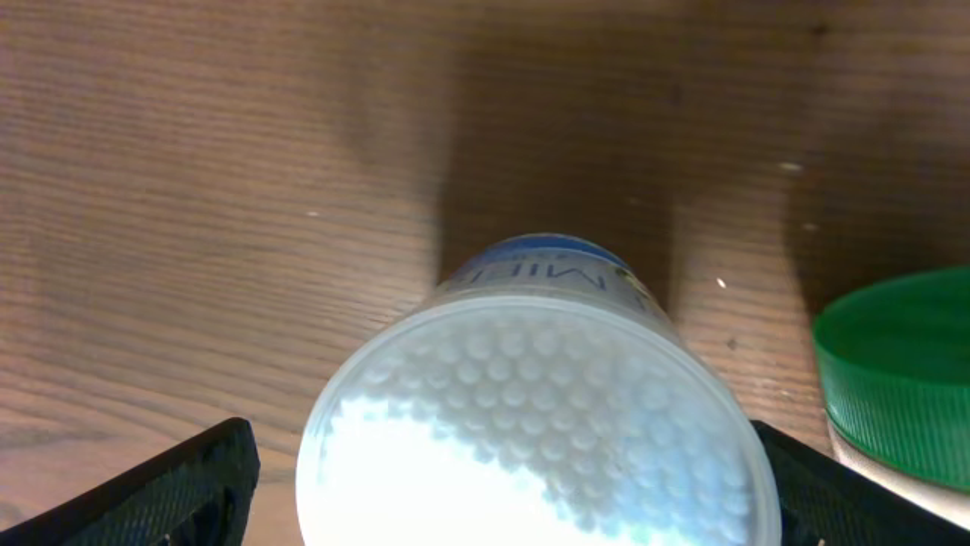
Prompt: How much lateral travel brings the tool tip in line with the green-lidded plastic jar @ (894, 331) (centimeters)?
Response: right 9.5 cm

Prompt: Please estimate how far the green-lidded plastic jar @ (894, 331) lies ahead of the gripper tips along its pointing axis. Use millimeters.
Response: around 25 mm

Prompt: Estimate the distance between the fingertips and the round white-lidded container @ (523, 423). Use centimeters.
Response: around 2.4 cm

